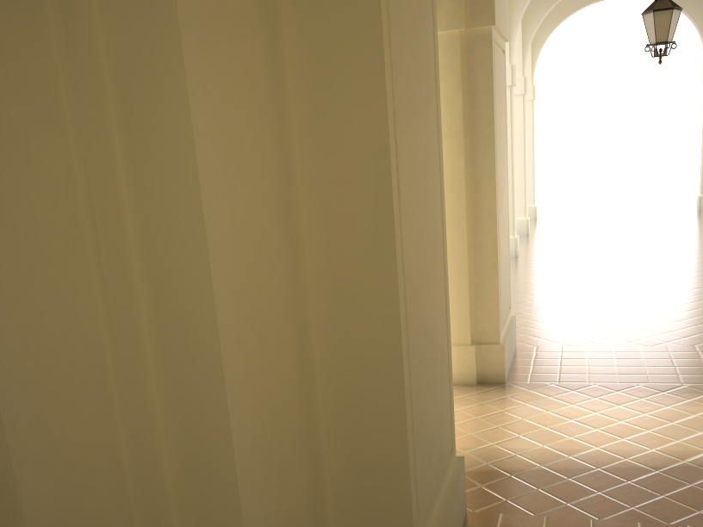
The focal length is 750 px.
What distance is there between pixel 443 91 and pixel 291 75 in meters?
4.40

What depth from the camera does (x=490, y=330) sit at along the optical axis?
26.4 feet

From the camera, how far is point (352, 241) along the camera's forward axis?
3.61 metres

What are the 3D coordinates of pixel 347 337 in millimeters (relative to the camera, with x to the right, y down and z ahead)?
(-19, 362, 3695)

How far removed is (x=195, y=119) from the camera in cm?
269

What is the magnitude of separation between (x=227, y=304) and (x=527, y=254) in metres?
14.9

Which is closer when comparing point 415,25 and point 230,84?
point 230,84

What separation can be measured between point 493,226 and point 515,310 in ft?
12.9

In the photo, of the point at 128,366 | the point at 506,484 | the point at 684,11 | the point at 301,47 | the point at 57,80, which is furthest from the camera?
the point at 684,11

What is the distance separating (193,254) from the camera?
2740 mm

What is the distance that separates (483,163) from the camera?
25.7ft

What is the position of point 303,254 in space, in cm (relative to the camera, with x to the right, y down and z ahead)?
(-23, -4, 366)

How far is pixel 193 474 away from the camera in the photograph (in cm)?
290

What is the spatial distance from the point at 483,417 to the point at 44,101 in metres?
5.49

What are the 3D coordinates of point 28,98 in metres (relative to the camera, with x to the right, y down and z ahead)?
(-0.99, -0.50, 2.38)

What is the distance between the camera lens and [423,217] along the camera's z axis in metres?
4.19

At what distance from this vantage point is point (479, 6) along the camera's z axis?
7.58 meters

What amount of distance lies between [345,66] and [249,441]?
1.71 meters

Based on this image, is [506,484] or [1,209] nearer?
[1,209]

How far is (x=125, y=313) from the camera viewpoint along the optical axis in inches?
107

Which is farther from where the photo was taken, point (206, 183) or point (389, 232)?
point (389, 232)

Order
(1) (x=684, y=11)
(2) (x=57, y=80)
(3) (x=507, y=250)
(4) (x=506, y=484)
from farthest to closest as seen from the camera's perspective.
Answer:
(1) (x=684, y=11), (3) (x=507, y=250), (4) (x=506, y=484), (2) (x=57, y=80)

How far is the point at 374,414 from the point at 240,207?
1326mm
